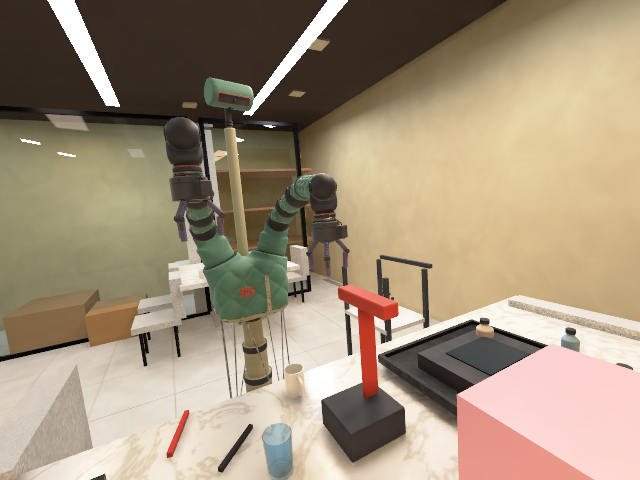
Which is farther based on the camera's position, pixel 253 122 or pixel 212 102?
pixel 253 122

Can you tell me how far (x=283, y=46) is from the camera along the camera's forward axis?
2.817m

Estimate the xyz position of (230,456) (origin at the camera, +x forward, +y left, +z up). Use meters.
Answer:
(0.768, 0.235, -0.568)

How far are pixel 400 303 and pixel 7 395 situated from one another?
4.168 m

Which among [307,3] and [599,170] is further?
[307,3]

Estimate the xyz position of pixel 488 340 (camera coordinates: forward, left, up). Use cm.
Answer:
(107.0, -61.6, -36.7)

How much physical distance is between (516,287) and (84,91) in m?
5.090

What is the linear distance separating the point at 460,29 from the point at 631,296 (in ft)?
8.558

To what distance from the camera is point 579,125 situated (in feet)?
6.831

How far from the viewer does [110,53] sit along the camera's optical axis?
2.706m

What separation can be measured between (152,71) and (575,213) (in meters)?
4.101

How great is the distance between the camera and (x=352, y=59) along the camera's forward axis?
125.36 inches

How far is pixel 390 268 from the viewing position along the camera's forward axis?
4.106 metres

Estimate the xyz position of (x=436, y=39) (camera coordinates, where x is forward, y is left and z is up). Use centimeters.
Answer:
(290.9, -115.7, 199.1)

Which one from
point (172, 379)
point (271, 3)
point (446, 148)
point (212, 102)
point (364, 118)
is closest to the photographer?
point (212, 102)

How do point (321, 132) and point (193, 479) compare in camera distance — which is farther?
point (321, 132)

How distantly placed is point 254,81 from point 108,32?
1495 millimetres

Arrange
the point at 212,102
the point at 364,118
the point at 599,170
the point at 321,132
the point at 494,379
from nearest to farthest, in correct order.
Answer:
1. the point at 494,379
2. the point at 212,102
3. the point at 599,170
4. the point at 364,118
5. the point at 321,132

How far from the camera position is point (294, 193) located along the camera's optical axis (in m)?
1.061

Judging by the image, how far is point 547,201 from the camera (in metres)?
2.315

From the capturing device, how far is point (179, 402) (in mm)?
2330

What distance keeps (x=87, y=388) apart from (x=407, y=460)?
10.122ft

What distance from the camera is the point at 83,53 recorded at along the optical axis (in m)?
2.619
